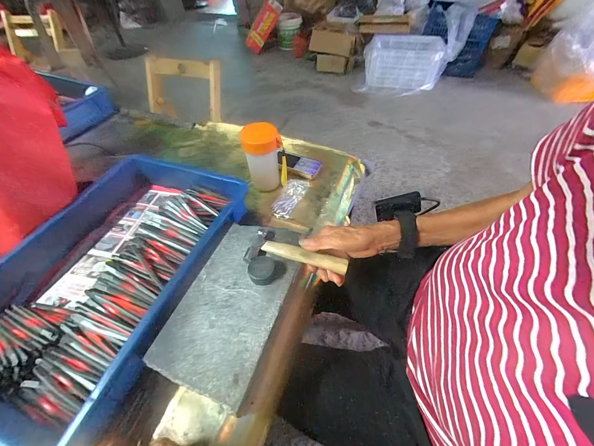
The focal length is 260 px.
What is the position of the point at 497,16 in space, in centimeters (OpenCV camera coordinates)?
(140.7, -144.3, 179.9)

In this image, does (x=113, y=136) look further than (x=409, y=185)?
No

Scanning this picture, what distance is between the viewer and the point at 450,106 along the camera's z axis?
1.771m

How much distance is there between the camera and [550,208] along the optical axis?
197 mm

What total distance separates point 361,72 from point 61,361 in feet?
7.923

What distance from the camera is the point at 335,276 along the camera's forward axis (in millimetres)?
386

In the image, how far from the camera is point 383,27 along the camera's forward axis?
2.021 metres

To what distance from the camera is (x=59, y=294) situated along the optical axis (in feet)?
1.377

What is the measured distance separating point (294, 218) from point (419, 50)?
2.111 m

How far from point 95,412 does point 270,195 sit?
0.419 metres

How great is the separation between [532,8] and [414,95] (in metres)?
0.893

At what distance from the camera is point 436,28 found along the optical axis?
6.341 feet

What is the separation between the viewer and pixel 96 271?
44.3 cm

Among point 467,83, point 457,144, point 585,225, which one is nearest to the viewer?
point 585,225

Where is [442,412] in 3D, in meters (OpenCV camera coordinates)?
(0.141, 0.183, 0.249)

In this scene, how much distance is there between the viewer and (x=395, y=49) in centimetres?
191.8

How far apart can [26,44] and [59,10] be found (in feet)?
1.716

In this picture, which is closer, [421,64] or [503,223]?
[503,223]

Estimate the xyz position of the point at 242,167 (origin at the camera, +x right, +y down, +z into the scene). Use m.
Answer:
(-0.134, -0.136, 0.632)

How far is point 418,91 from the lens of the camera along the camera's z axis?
1.896 meters

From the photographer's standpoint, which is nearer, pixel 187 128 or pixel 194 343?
pixel 194 343

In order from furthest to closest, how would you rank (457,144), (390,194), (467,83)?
(467,83) → (457,144) → (390,194)
